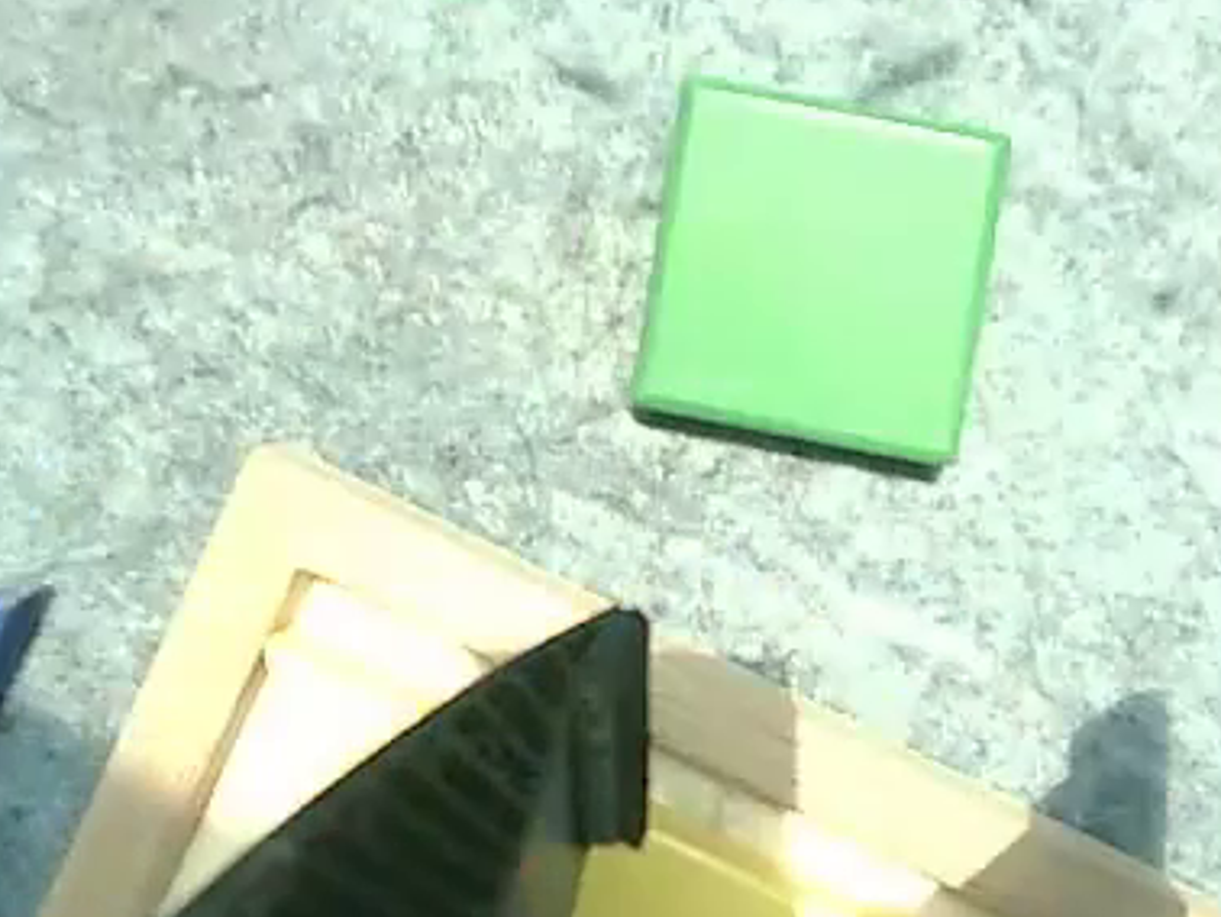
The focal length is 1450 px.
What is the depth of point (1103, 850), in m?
0.15
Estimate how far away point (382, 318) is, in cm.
16.2
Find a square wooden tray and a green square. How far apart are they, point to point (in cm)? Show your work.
Square wooden tray: at (324, 579), depth: about 15.8 cm
Green square: at (825, 234), depth: about 15.2 cm
Gap across the image: about 6.5 cm
Depth gap = 15.8 - 15.2 = 0.6 cm
Distance = sqrt(gap across the image^2 + depth gap^2) = sqrt(6.5^2 + 0.6^2) = 6.5 cm
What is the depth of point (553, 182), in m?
0.16
